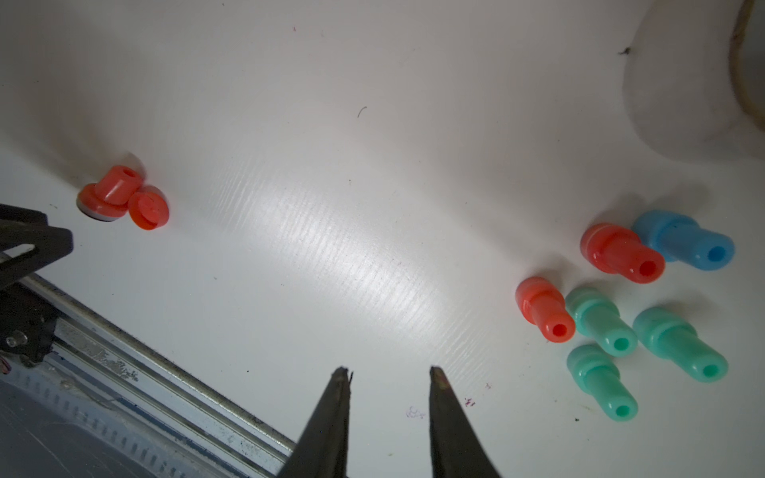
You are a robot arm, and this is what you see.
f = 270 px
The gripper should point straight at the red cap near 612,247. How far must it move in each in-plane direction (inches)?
4.9 right / 0.6 up

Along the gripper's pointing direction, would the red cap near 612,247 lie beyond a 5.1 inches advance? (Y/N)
N.

